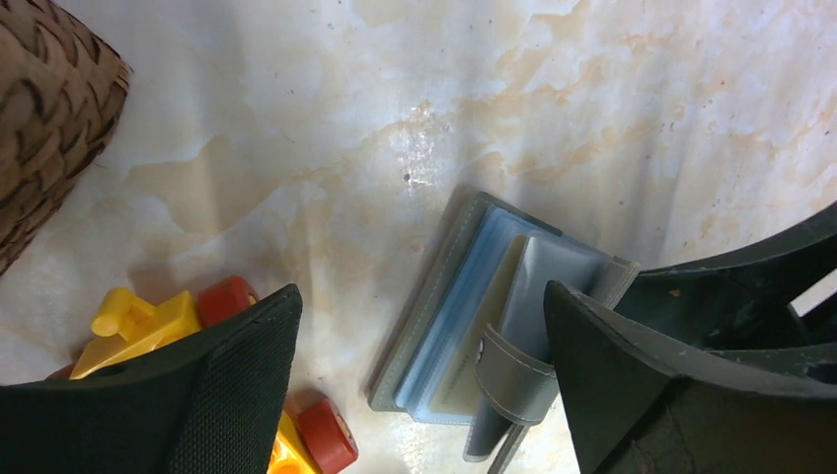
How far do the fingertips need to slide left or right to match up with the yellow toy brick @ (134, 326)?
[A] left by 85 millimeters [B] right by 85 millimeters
A

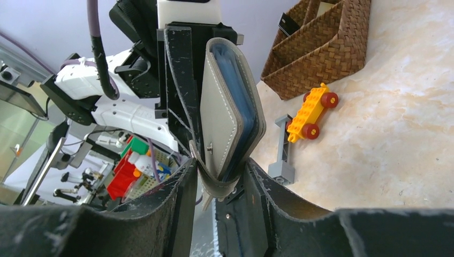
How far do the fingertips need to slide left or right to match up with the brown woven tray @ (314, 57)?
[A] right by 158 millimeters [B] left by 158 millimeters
A

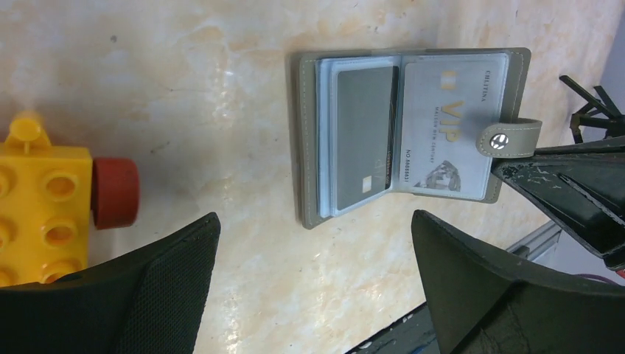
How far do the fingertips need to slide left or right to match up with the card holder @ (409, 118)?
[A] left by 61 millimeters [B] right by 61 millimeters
B

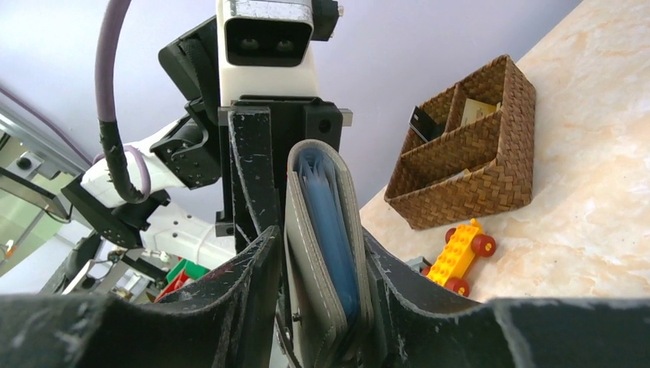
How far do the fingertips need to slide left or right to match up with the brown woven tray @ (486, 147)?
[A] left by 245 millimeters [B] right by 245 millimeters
B

